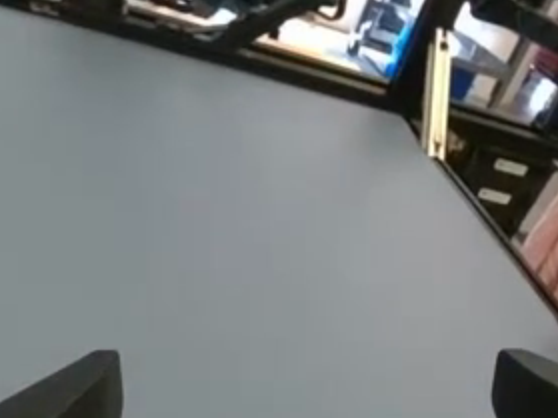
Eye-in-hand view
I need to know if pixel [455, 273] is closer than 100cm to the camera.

Yes

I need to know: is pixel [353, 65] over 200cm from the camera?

No

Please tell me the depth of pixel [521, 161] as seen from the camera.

87.1cm

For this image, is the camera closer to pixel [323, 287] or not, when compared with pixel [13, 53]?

Yes

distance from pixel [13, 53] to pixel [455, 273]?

39.6cm

